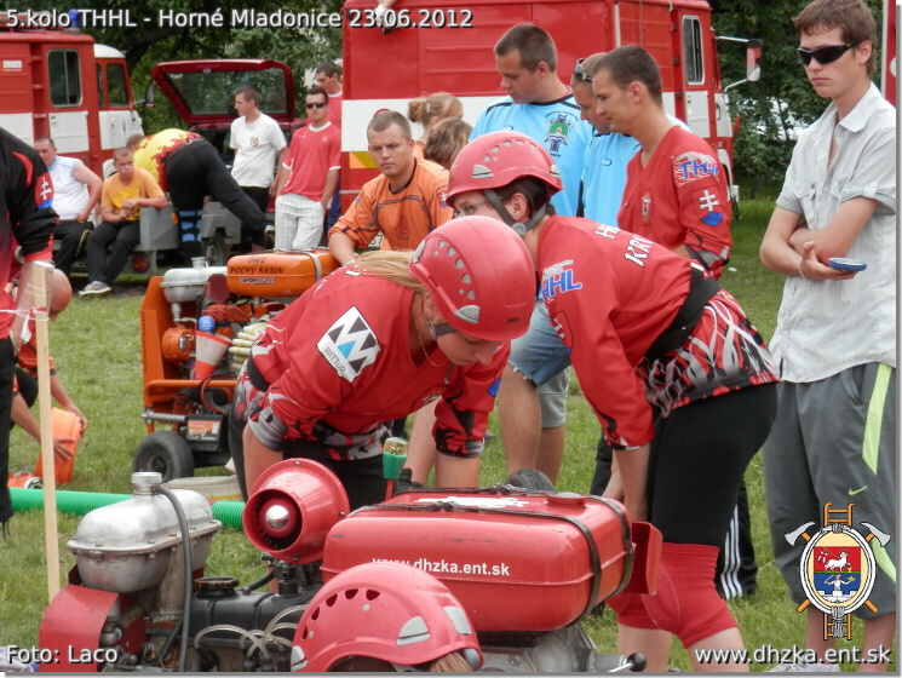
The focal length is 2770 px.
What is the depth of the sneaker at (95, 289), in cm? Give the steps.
Edges: (78, 292), (111, 291)
Real span parallel to the image plane ≈ 24.7 cm
Span in pixels = sqrt((111 - 78)^2 + (292 - 291)^2) = 33 px
Distance from the camera = focal length * real span / span in pixels = 2770 * 24.7 / 33 = 2073.3 cm
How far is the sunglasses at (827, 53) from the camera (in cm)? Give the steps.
Edges: (797, 49), (859, 43)
Real span parallel to the image plane ≈ 15.8 cm
Span in pixels = sqrt((859 - 797)^2 + (49 - 43)^2) = 62 px
Distance from the camera = focal length * real span / span in pixels = 2770 * 15.8 / 62 = 705.9 cm
